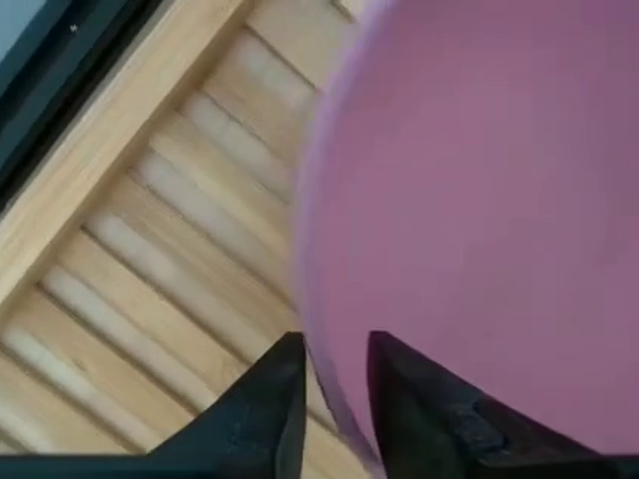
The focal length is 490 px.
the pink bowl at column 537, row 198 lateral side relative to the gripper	right
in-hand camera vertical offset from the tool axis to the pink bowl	up 27 mm
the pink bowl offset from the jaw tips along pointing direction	51 mm
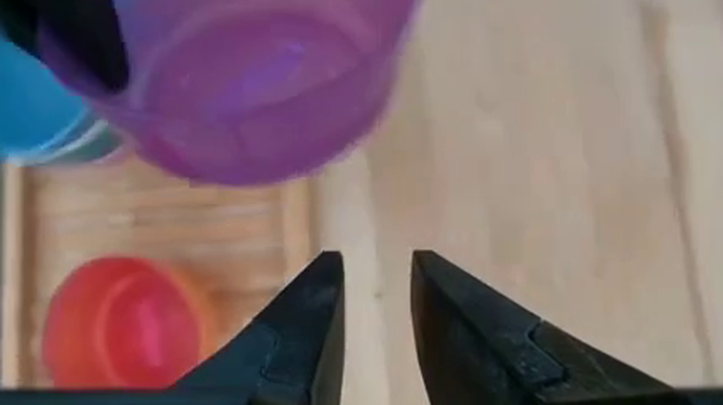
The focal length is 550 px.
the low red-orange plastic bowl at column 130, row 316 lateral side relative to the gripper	left
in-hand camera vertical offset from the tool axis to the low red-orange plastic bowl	down 168 mm
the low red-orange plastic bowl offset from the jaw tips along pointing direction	246 mm
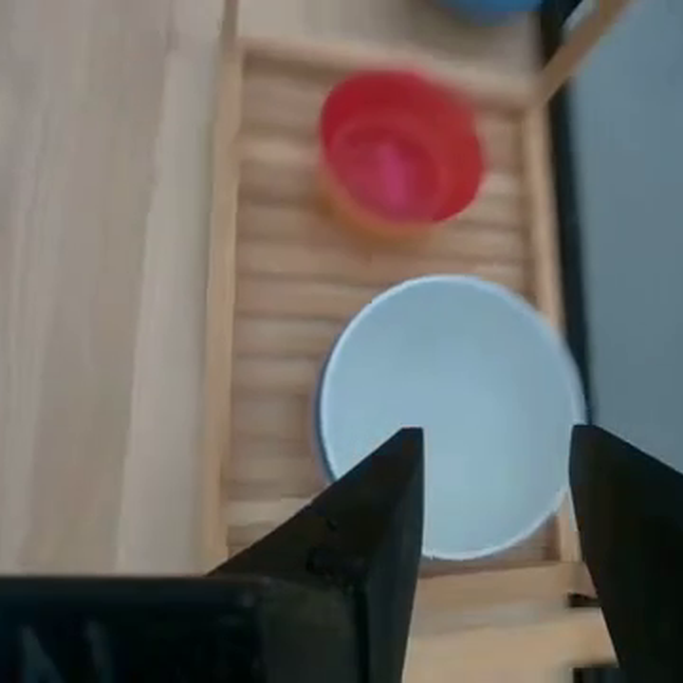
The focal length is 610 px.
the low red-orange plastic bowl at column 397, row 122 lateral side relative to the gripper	left
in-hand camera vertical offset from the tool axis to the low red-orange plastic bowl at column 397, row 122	up 51 mm
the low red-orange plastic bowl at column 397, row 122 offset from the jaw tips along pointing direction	387 mm
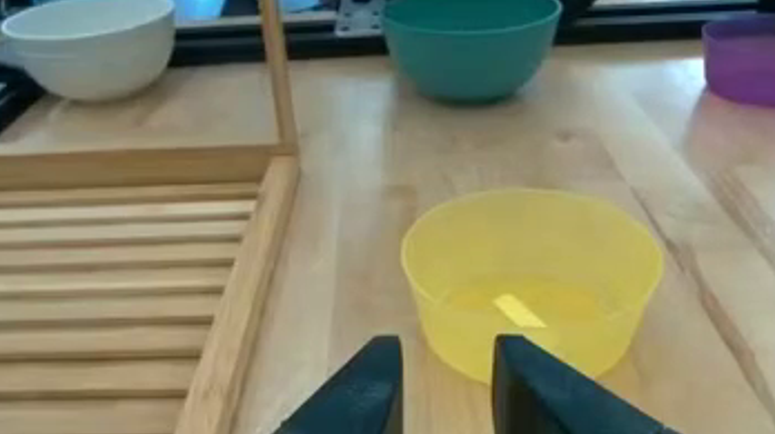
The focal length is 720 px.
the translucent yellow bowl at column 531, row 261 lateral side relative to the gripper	right
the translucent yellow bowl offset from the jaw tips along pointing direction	262 mm
